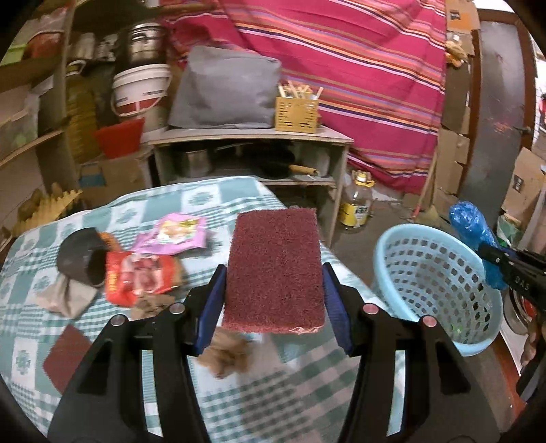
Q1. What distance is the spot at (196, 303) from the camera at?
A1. 79 millimeters

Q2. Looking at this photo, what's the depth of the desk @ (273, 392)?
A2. 131 millimeters

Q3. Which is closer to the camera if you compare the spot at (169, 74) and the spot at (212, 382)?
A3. the spot at (212, 382)

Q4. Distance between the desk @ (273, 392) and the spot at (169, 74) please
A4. 1146 millimeters

